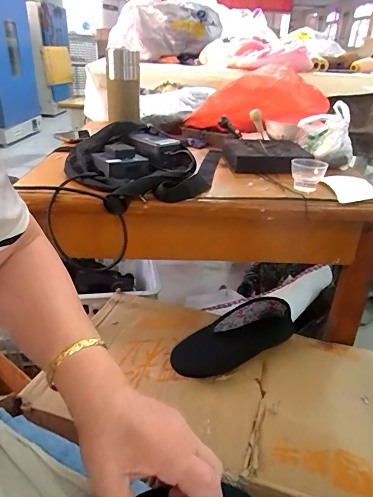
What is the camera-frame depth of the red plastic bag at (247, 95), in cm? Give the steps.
Edge pixels: (184, 124), (325, 96)
True size parallel to the image plane: about 32.8 cm
Size in pixels = sqrt((325 - 184)^2 + (124 - 96)^2) = 144 px
Focal length: about 370 px
Distance = focal length * true size / size in pixels = 370 * 32.8 / 144 = 84.3 cm
